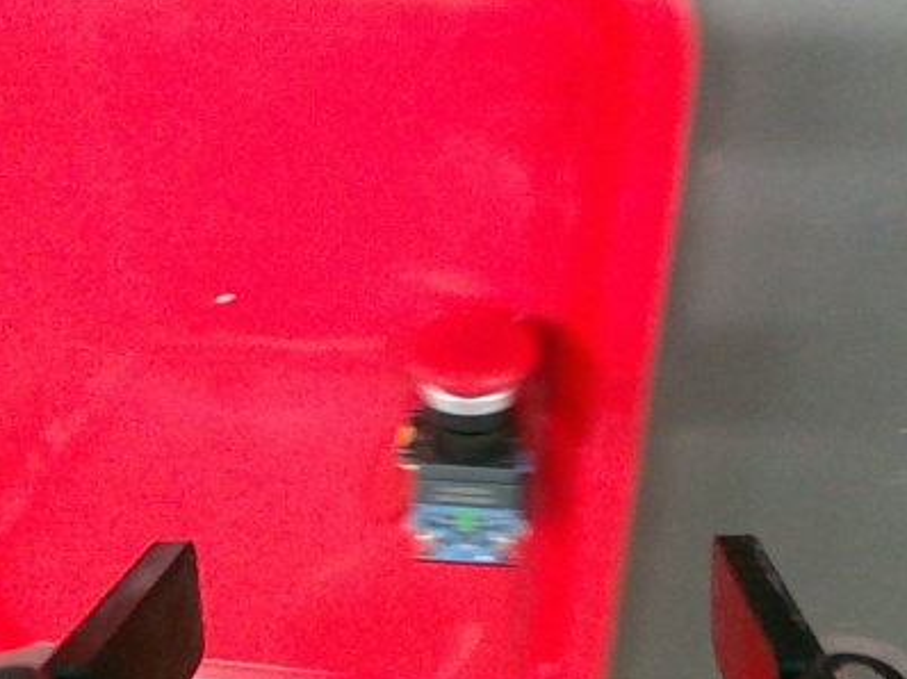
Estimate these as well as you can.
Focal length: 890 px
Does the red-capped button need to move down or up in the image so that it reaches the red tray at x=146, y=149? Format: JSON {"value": "up"}
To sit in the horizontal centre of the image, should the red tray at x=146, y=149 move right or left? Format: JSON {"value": "right"}
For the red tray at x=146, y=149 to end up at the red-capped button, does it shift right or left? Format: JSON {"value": "right"}
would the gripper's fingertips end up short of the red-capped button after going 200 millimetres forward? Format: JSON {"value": false}
